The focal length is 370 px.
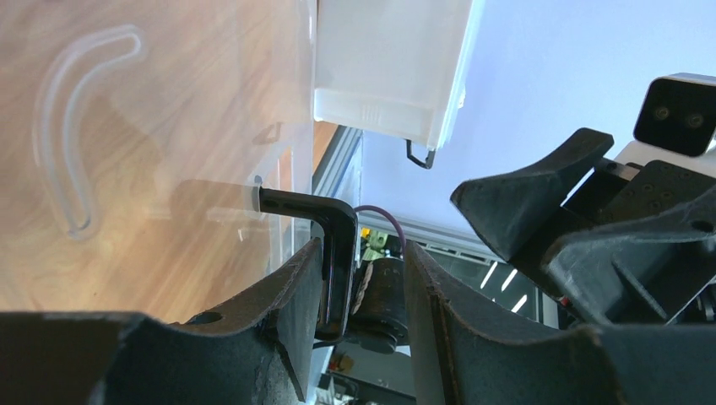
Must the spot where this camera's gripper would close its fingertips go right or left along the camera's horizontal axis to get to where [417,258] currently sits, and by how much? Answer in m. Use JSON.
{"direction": "right", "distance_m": 0.019}

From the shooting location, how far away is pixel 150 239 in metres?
0.172

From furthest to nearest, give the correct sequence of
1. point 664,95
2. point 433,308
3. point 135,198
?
point 664,95 > point 135,198 > point 433,308

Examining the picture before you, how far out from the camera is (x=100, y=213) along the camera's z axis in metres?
0.141

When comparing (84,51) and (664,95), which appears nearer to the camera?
(84,51)

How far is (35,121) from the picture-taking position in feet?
0.363

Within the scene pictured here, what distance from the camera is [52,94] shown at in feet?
0.372

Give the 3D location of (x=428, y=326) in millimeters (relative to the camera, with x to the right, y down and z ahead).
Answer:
(16, 30, 90)

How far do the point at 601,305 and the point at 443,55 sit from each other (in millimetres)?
211

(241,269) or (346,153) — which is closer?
(241,269)

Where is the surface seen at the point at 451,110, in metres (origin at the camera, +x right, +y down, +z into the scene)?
(0.073, -0.081, 0.309)

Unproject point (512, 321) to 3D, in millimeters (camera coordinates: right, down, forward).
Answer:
(30, 23, 74)

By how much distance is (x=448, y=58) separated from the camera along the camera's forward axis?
11.33 inches

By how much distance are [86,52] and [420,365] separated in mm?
147

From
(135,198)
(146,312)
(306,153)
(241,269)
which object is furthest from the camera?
(306,153)

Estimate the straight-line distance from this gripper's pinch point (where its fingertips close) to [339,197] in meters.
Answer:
0.413

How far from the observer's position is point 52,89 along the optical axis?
0.113m

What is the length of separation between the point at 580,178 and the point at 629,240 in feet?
0.272

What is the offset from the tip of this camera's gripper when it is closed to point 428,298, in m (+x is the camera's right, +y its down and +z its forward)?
(0.017, 0.005, -0.059)

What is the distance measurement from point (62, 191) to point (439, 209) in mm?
653

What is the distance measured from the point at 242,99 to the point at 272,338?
0.190 m

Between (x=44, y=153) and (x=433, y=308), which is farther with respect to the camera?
(x=44, y=153)

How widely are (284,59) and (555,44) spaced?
13.79 inches

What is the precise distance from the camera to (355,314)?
13.68 inches

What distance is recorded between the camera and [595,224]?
213 millimetres

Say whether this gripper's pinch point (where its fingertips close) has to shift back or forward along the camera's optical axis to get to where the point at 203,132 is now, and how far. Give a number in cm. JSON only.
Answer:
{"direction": "forward", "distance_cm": 4.5}

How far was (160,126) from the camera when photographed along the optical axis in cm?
16.2
